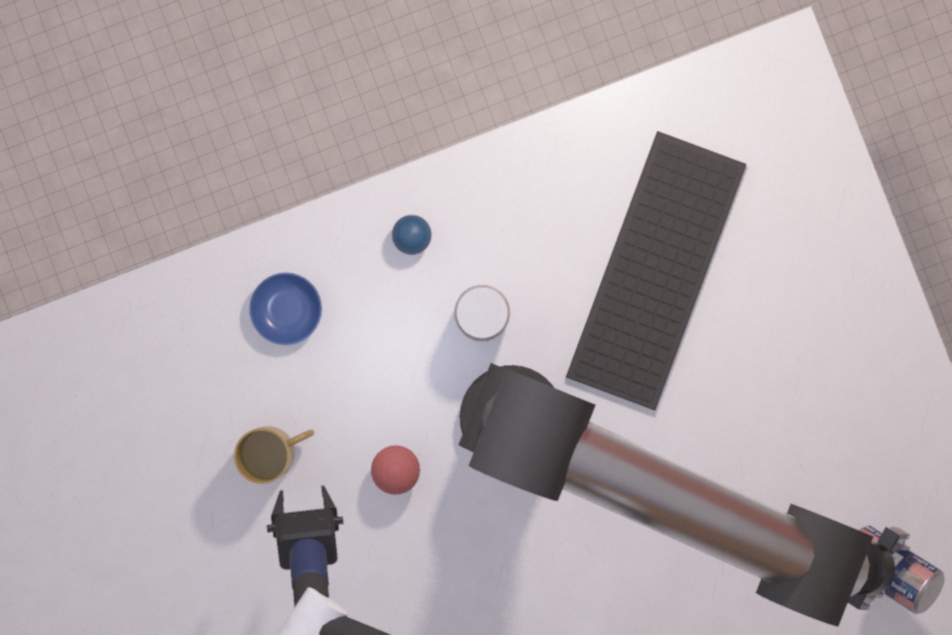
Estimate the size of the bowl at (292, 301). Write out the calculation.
Physical span: about 9.8 cm
Edges: (260, 334), (311, 283)
Apparent span = sqrt((311 - 260)^2 + (334 - 283)^2) = 72 px
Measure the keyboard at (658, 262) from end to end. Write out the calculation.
Physical span: about 35.6 cm
Edges: (610, 393), (701, 147)
Apparent span = sqrt((701 - 610)^2 + (393 - 147)^2) = 262 px
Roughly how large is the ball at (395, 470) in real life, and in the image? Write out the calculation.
Physical span: about 6.5 cm
Edges: (395, 445), (395, 494)
Apparent span = 494 - 445 = 49 px
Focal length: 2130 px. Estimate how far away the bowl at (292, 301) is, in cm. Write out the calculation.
Distance = focal length * physical span / apparent span = 2130 * 9.8 / 72 = 289.9 cm
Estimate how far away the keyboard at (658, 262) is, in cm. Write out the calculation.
Distance = focal length * physical span / apparent span = 2130 * 35.6 / 262 = 289.4 cm
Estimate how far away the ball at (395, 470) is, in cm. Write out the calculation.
Distance = focal length * physical span / apparent span = 2130 * 6.5 / 49 = 282.6 cm
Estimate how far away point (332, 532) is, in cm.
262.7
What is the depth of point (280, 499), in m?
2.714
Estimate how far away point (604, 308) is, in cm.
288.3
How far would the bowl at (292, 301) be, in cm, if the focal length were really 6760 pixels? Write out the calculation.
Distance = focal length * physical span / apparent span = 6760 * 9.8 / 72 = 920.1 cm
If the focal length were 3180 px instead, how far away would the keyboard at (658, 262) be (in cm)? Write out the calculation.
Distance = focal length * physical span / apparent span = 3180 * 35.6 / 262 = 432.1 cm
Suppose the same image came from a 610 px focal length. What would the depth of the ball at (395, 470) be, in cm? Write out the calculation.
Distance = focal length * physical span / apparent span = 610 * 6.5 / 49 = 80.9 cm
